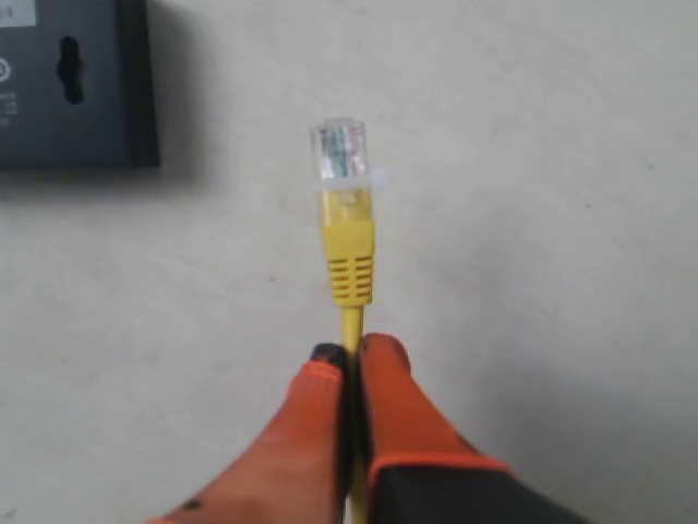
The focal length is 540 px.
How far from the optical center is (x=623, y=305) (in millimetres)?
184

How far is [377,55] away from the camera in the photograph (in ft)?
0.536

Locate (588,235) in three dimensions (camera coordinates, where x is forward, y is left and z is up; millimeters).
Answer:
(178, -79, 1)

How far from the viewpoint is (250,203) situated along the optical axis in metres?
0.166

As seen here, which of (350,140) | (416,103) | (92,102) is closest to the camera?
(350,140)

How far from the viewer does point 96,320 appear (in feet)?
0.551

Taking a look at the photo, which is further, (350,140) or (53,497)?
(53,497)

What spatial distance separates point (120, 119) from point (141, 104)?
0.012 metres

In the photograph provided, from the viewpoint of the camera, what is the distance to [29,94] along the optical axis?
137 millimetres

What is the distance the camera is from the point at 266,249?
0.168 meters

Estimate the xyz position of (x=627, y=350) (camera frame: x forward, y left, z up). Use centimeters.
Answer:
(18.8, -9.7, -3.9)

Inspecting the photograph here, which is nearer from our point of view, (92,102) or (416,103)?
(92,102)

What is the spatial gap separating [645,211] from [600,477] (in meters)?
0.095

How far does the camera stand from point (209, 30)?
0.517ft

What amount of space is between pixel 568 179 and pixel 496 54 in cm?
4.6

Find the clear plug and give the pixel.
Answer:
(341, 151)

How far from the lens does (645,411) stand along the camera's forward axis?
0.630ft

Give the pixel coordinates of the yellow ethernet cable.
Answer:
[349,263]

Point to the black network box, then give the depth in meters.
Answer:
[67, 85], 0.138 meters

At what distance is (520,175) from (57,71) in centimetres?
13.5
